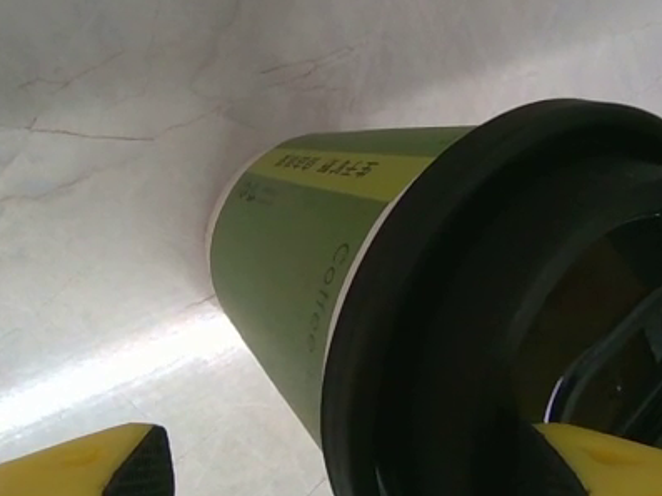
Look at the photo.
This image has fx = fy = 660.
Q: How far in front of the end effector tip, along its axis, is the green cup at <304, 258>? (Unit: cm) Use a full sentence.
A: Counting only the direction the gripper points, the green cup at <304, 258> is ahead of the jaw tips by 3.7 centimetres.
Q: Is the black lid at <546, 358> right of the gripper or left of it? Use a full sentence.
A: In this image, the black lid at <546, 358> sits on the gripper's right.
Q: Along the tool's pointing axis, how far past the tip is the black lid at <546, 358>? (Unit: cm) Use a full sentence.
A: Moving straight along its axis, the tool tip reaches the level of the black lid at <546, 358> after 1.1 centimetres.
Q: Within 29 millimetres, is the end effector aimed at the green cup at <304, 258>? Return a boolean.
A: True
